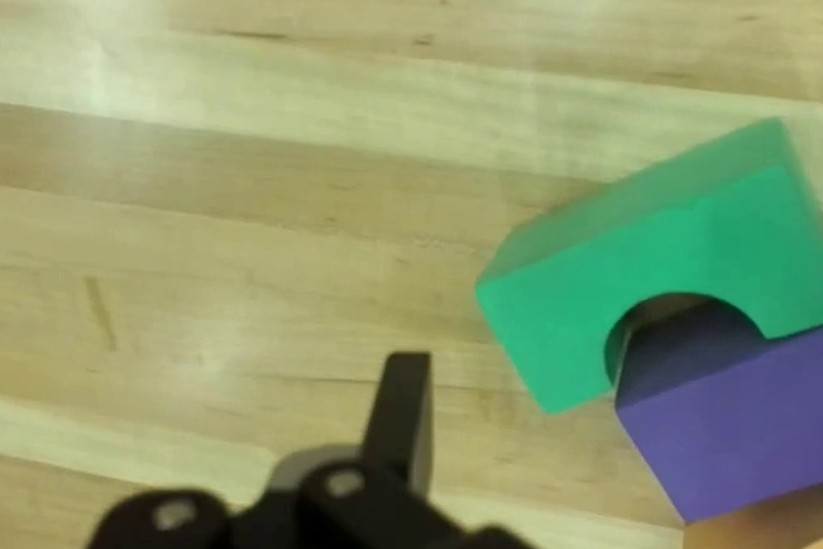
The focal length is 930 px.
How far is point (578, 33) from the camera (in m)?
0.220
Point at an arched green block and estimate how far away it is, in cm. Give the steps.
Pixel: (704, 228)
Opposite edges: (498, 340), (818, 211)
Size in pixels = sqrt((818 - 498)^2 + (340 - 211)^2) = 345 px
True size: about 7.6 cm
Depth = focal length * true size / size in pixels = 930 * 7.6 / 345 = 20.5 cm
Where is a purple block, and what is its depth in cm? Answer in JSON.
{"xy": [755, 418], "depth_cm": 20.7}
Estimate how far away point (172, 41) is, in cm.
24.5
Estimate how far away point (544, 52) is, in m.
0.224
